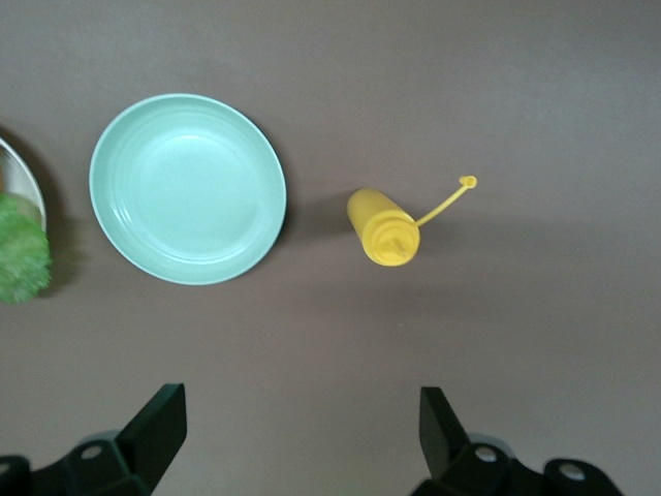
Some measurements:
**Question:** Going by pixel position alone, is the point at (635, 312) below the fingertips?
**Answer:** no

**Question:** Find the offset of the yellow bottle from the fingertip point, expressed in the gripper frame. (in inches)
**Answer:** 2.1 inches right, then 2.4 inches up, then 6.3 inches forward

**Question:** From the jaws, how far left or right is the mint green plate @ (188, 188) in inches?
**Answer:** 5.7 inches left

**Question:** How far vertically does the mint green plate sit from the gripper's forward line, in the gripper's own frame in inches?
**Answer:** 3.7 inches up

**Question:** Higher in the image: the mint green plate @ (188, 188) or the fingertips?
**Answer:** the mint green plate @ (188, 188)

